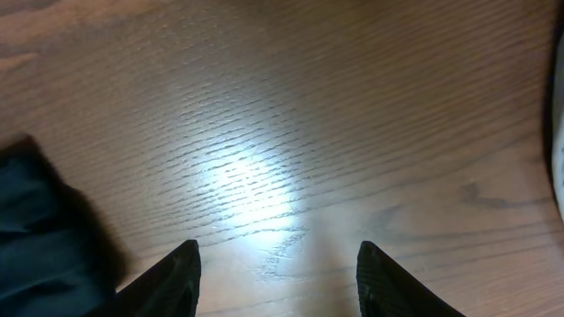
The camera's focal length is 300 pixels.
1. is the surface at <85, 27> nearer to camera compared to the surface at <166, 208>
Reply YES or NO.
YES
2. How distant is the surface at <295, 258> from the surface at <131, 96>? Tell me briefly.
roughly 0.174 metres
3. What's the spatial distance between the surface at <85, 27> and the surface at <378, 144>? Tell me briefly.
Just about 0.195 metres.
